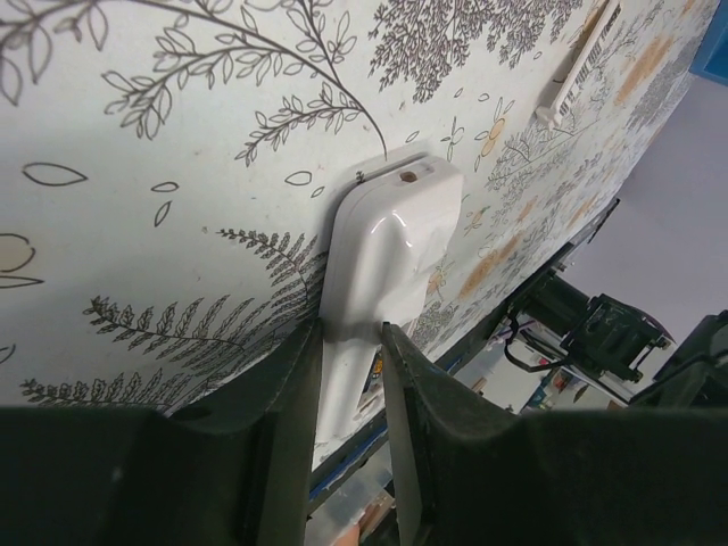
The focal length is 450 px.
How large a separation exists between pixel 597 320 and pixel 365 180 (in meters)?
0.476

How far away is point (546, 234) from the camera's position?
1.371 feet

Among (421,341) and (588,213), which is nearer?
(421,341)

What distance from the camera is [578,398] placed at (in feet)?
10.745

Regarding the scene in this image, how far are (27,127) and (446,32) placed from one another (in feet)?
0.312

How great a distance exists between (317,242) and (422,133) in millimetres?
46

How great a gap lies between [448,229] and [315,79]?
0.068m

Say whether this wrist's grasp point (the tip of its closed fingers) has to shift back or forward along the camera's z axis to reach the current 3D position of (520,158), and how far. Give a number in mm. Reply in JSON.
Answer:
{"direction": "forward", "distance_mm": 70}

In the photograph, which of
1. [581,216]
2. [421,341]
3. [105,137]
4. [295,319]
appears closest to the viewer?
[105,137]

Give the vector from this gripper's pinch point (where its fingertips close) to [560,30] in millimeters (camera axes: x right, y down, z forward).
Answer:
(77, -109, 13)

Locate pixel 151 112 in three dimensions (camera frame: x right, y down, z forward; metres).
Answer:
(-0.031, -0.025, 0.068)

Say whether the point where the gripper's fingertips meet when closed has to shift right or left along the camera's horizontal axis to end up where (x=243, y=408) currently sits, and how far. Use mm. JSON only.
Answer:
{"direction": "left", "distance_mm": 18}

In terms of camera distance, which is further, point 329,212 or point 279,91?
point 329,212

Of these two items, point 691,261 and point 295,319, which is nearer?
point 295,319

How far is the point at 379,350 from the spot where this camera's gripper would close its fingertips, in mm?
18

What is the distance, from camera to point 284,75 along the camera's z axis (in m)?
0.083

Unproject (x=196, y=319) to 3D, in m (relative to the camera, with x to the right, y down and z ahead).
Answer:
(-0.038, 0.010, 0.107)

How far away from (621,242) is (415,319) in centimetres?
72.5

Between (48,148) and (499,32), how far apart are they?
12.3cm

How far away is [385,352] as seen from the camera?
4.96 inches

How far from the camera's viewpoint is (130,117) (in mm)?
66

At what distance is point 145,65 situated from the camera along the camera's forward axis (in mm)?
64

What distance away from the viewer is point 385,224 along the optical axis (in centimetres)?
11.8

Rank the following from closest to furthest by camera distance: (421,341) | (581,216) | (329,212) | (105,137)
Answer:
(105,137) → (329,212) → (421,341) → (581,216)

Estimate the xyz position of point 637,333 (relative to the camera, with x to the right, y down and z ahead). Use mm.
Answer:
(310, 62, 485)

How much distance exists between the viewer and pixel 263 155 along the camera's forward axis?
9.1cm

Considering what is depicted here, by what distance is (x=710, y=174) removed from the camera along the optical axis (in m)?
0.627
